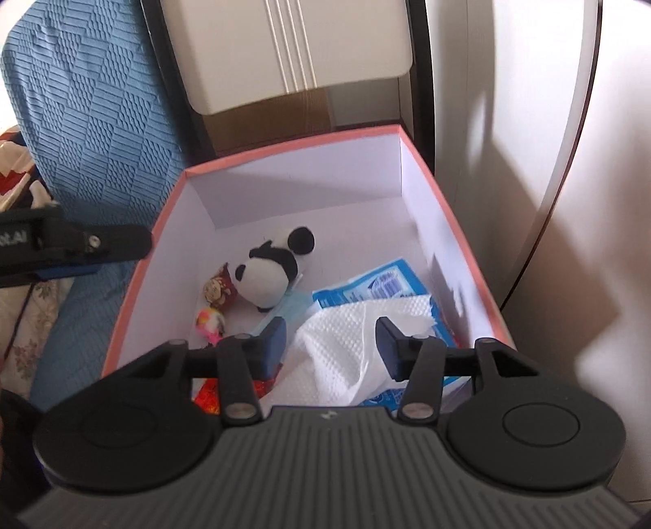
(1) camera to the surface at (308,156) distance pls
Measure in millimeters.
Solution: Roughly 384 mm.
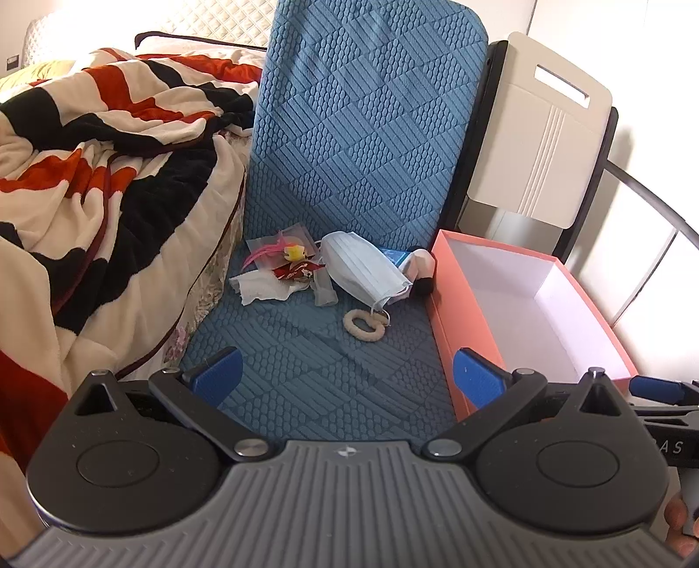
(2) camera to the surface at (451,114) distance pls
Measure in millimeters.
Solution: Roughly 479 mm.
